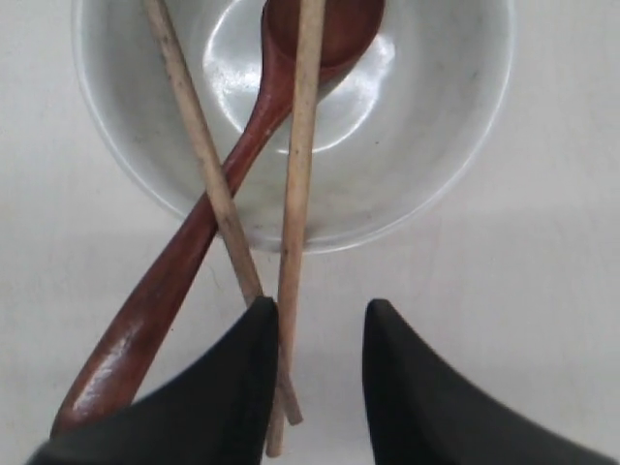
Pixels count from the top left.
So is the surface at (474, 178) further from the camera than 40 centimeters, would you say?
No
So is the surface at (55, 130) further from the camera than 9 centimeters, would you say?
Yes
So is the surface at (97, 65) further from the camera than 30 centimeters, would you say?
No
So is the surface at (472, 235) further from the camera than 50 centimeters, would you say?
No
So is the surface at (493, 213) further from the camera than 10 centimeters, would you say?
Yes
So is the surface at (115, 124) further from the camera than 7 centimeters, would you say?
Yes
